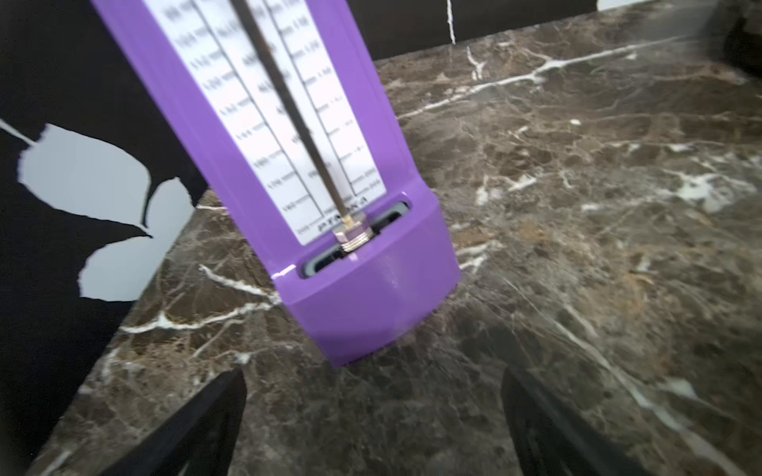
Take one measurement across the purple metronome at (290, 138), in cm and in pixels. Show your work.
True size: about 6.5 cm
Opposite edges: (213, 188), (380, 82)
Size in the image = sqrt((380 - 213)^2 + (188 - 82)^2) = 198 px
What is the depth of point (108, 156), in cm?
25.0
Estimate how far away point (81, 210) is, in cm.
23.2
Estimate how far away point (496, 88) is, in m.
0.260
